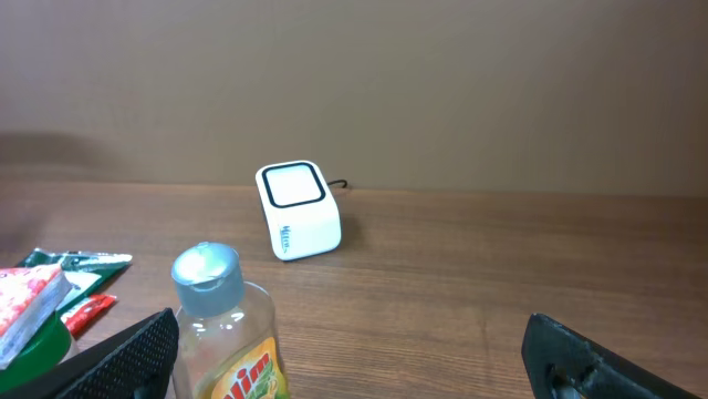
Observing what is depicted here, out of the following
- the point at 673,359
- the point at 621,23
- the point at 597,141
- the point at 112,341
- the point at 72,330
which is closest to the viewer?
the point at 112,341

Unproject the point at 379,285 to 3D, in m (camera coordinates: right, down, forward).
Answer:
(0.033, 0.097, 0.403)

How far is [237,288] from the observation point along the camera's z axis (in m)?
0.177

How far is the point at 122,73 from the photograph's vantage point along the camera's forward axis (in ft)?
2.025

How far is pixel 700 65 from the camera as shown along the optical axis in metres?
0.481

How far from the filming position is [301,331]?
1.133ft

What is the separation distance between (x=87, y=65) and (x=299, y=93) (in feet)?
1.254

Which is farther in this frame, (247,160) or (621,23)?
(247,160)

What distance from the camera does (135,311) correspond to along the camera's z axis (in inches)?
14.86

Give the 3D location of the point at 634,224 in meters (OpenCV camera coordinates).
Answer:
(0.397, 0.036, 0.497)

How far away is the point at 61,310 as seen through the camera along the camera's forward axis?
0.367 m

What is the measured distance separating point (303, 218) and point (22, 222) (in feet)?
1.622

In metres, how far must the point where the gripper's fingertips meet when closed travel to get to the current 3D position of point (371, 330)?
0.266

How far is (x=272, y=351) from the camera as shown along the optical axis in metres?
0.204

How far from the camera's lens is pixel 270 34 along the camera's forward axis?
551mm

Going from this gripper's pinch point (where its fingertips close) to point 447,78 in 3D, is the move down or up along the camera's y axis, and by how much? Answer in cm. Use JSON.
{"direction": "up", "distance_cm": 21.6}

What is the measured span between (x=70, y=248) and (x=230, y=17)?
41.0 cm

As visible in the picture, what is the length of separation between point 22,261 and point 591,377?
613 mm

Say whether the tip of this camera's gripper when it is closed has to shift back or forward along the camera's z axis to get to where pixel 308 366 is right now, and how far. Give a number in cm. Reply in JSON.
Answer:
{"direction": "forward", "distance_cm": 21.4}

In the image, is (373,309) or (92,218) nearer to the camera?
(373,309)

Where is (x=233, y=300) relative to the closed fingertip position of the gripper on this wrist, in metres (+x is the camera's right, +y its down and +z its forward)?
(-0.057, 0.016, 0.083)

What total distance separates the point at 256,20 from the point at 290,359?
1.580 feet

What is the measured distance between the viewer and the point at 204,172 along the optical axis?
68.0 cm

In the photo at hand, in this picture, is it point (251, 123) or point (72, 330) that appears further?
point (251, 123)

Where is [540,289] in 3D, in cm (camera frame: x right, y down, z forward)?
(20.5, 9.8, 38.5)

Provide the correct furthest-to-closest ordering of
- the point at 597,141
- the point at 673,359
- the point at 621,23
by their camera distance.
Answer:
the point at 597,141 > the point at 621,23 > the point at 673,359

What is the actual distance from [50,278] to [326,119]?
0.430 metres
